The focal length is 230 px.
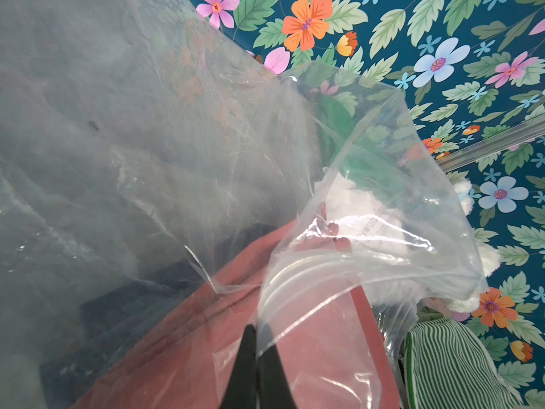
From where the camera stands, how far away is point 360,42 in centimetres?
38.3

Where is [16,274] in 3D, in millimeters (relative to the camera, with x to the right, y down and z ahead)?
(-145, 37, 122)

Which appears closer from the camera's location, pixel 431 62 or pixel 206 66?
pixel 206 66

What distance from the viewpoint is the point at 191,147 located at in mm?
228

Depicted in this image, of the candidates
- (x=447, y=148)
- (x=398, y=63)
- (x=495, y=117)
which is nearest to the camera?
(x=398, y=63)

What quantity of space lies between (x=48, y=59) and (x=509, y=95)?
764 millimetres

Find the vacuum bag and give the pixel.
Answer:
(369, 248)

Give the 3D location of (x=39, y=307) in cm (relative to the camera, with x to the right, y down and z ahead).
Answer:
(-13.4, 5.5, 12.4)

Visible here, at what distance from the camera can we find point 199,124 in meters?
0.24

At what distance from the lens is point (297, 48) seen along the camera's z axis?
1.247 feet

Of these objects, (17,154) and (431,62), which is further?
(431,62)

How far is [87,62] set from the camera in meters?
0.18

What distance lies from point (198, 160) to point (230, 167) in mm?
38

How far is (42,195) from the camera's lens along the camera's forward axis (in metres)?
0.14

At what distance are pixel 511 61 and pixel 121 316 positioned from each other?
0.69 metres

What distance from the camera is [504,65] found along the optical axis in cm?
44.5

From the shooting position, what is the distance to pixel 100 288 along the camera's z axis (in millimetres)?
145

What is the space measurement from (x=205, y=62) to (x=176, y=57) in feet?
0.13
